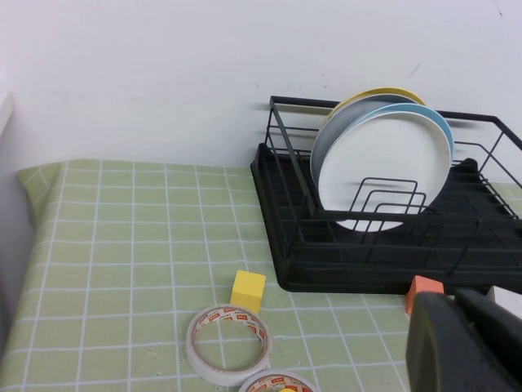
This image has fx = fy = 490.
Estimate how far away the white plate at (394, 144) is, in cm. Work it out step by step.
Real span ≈ 19.1 cm
Edges: (325, 159), (450, 164)
Apparent span = √((450 - 325)² + (164 - 159)²) = 125 px
Distance from the camera = focal length × real span / apparent span = 490 × 19.1 / 125 = 74.9 cm
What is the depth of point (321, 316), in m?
0.602
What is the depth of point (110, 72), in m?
0.741
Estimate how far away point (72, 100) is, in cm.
75.9
